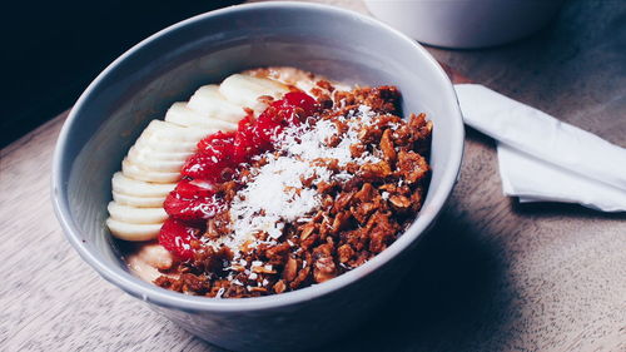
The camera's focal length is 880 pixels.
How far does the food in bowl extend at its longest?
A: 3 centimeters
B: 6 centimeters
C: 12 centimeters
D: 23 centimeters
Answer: C
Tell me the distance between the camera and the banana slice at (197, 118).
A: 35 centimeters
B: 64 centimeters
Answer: A
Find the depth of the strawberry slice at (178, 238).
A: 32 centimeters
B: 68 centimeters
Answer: A
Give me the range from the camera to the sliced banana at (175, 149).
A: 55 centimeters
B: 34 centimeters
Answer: B
